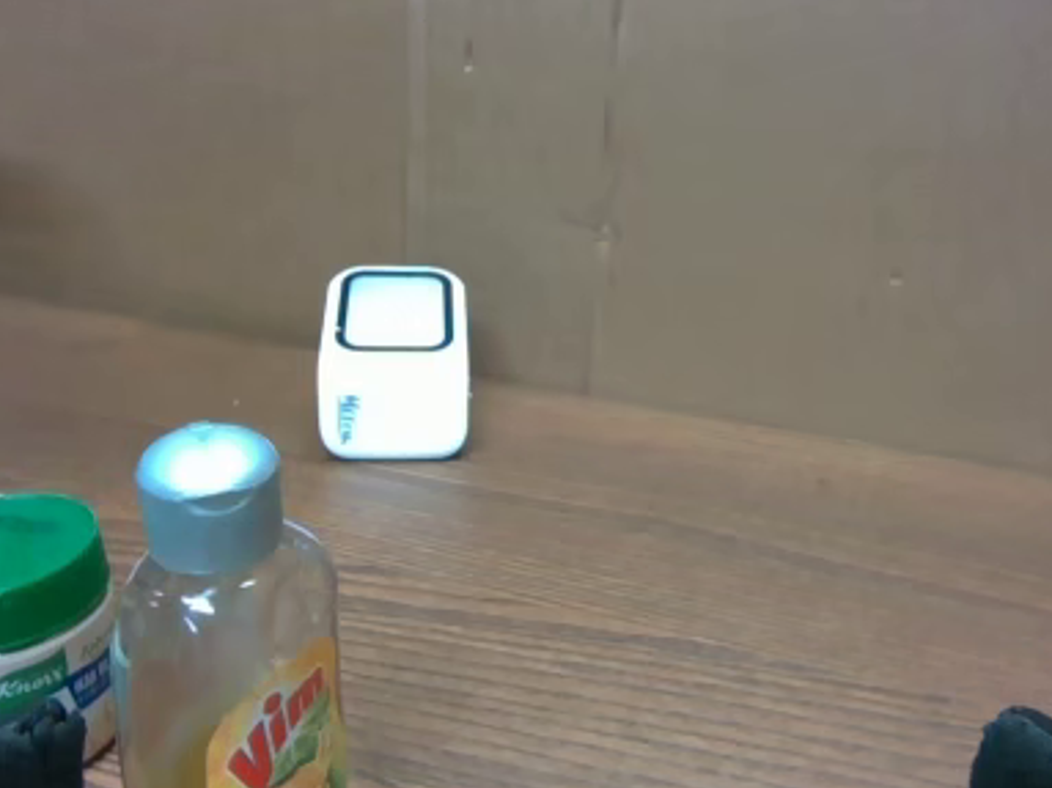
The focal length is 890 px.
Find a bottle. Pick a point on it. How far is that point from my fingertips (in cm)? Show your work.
Where the fingertips would meet: pixel (550, 751), depth ≈ 9.5 cm
Bottle: pixel (226, 663), depth ≈ 21.2 cm
Forward = object depth − fingertip depth = 21.2 − 9.5 = 11.7 cm
Right of the fingertips ≈ -7.8 cm
Down from the fingertips ≈ 2.2 cm
Distance = √(forward² + right² + down²) = √(11.7² + (-7.8)² + 2.2²) = 14.2 cm
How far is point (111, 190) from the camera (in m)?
0.737
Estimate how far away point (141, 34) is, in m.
0.670
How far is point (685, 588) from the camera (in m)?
0.443
